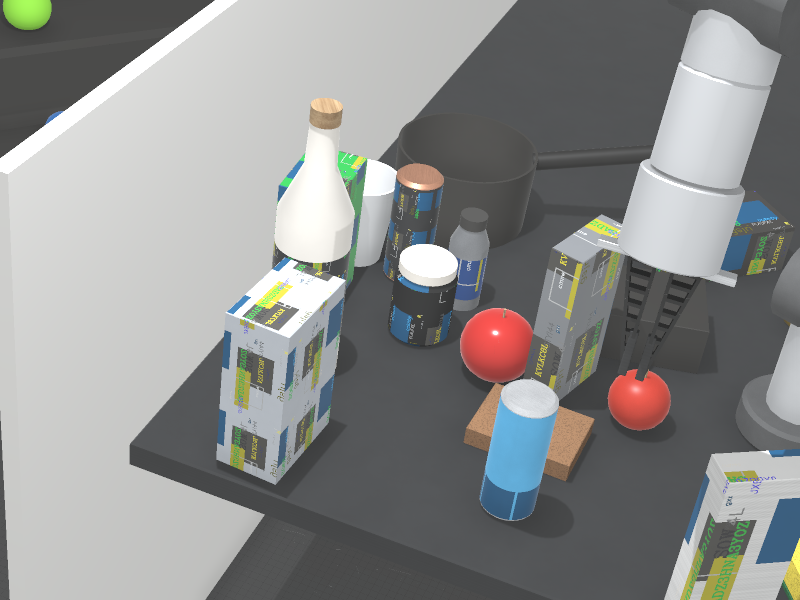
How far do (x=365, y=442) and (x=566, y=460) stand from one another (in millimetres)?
197

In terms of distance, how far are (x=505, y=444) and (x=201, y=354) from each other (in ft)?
2.07

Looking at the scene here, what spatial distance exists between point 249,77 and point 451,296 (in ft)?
1.25

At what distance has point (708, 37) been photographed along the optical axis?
0.99 metres

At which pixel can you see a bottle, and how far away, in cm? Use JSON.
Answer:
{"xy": [470, 257], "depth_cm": 157.6}

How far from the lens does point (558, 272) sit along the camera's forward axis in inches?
55.49

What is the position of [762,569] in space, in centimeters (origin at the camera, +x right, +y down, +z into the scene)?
(31.0, 23.0, 123.2)

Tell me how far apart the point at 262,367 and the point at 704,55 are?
494 mm

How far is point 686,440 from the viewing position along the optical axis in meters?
1.48

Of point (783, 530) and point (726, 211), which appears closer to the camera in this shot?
point (726, 211)

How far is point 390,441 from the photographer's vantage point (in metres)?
1.42

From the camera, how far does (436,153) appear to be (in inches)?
71.77

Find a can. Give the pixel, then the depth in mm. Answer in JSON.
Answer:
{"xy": [413, 211], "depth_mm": 1585}

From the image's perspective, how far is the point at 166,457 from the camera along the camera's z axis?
1367 millimetres

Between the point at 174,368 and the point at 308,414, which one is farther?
the point at 174,368

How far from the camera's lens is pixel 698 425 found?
150.1 centimetres

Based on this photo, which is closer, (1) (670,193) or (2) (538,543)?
(1) (670,193)

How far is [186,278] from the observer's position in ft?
5.57

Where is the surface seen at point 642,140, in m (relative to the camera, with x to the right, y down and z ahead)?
(0.337, -0.222, 2.004)
